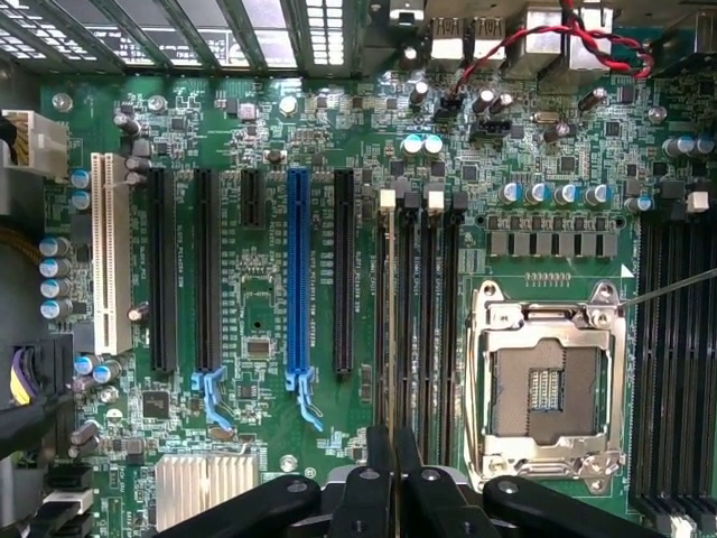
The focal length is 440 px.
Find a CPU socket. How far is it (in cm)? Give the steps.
Pixel: (543, 361)
Endpoints: (544, 303), (544, 478)
Apparent span = 478 - 303 = 175 px
Actual span ≈ 8.5 cm
Distance from the camera = focal length · actual span / apparent span = 440 · 8.5 / 175 = 21.4 cm
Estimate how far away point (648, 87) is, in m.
0.206
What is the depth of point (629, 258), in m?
0.210
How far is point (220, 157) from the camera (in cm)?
20.2
